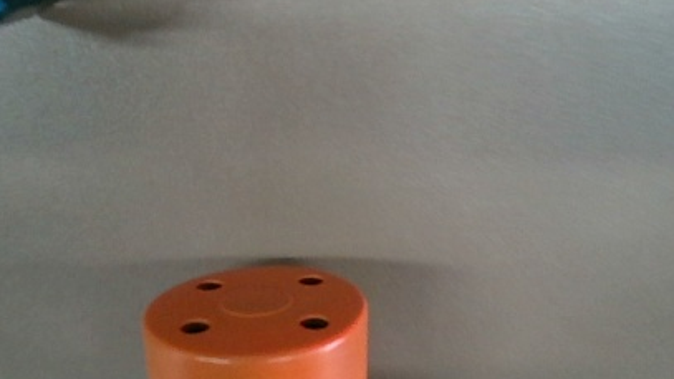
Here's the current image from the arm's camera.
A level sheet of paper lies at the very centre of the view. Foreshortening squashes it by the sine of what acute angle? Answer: Approx. 75 deg.
